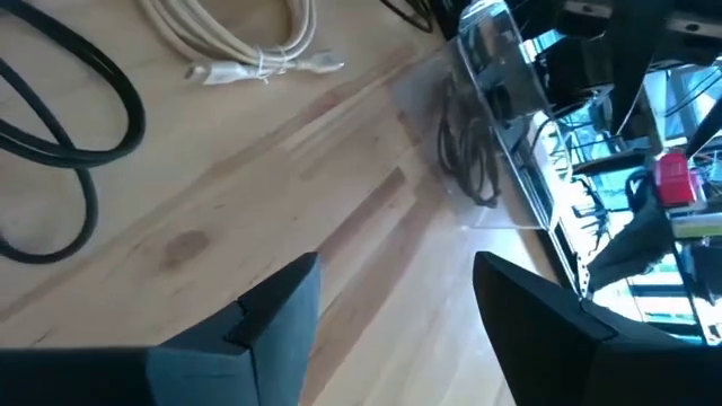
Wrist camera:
Question: Is the white coil located at (248, 50) to the gripper's left or to its right?
Answer: left

Question: Estimate the distance between the camera and the white coil located at (248, 50). Report lengths in cm.
Answer: 26.9 centimeters

Question: Before grasping, in my camera's picture, do I need to go up or down to point straight at the white coil located at (248, 50)?
Answer: up

